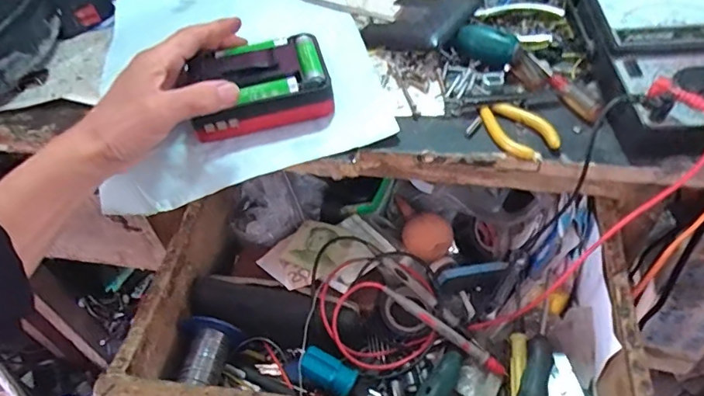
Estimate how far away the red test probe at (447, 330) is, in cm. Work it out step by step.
Edge pixels: (385, 287), (505, 374)
Real size ~ 13.3 cm
Size in pixels = sqrt((505 - 385)**2 + (374 - 287)**2) = 148 px
Focal length ~ 500 px
Depth = focal length * real size / size in pixels = 500 * 13.3 / 148 = 44.9 cm
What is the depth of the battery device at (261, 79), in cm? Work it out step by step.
Edge pixels: (175, 85), (321, 55)
Real size ~ 12.7 cm
Size in pixels = sqrt((321 - 175)**2 + (85 - 55)**2) = 149 px
Depth = focal length * real size / size in pixels = 500 * 12.7 / 149 = 42.6 cm
